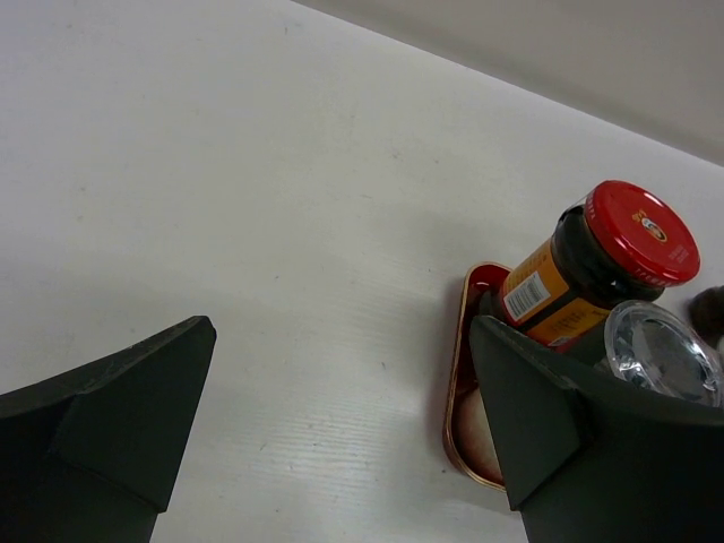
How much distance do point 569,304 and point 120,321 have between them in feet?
0.844

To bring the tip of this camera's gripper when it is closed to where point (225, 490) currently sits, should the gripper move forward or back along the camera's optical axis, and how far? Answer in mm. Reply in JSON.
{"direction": "forward", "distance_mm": 75}

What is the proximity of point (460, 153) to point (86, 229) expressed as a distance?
1.114ft

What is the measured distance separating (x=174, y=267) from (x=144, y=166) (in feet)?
0.291

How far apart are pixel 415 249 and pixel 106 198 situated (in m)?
0.226

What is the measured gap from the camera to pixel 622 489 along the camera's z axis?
0.067 metres

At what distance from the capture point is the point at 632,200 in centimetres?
23.7

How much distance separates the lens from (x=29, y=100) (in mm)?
316

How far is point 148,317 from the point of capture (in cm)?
25.9

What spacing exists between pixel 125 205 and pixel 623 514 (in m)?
0.311

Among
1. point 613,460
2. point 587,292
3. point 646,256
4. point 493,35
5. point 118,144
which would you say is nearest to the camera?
point 613,460

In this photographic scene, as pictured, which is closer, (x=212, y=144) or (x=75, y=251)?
(x=75, y=251)

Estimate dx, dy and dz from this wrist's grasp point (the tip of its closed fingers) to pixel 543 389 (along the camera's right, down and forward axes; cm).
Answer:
(4.5, 0.7, -5.6)

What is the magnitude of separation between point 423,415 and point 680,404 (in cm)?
21.7

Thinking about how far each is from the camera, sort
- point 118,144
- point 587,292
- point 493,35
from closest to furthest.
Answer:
1. point 587,292
2. point 118,144
3. point 493,35

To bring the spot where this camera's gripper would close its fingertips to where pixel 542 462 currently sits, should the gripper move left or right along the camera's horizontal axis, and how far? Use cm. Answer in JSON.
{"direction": "right", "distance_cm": 4.6}

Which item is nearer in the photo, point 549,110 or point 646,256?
point 646,256

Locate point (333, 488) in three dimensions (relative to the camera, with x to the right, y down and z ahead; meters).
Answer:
(-0.011, 0.116, 0.242)

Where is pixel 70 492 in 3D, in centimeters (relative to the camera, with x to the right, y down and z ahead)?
(-4.9, 3.7, 7.6)

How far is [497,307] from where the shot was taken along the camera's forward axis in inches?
11.68

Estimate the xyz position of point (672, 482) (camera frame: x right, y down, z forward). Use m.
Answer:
(0.042, 0.027, 0.057)

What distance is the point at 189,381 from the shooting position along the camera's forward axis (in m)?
0.130

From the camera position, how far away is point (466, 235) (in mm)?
384

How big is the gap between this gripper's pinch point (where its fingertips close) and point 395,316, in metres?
0.170

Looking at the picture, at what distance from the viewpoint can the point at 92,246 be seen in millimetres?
272

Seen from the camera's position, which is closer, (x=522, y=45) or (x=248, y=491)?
(x=248, y=491)

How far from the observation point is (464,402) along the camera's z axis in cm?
28.1
